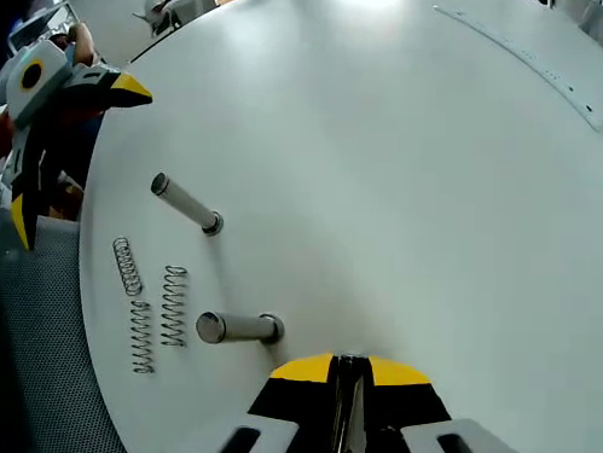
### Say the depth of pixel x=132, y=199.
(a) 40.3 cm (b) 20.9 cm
b

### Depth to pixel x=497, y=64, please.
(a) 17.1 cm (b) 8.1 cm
a

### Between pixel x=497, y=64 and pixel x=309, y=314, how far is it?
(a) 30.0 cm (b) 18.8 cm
a

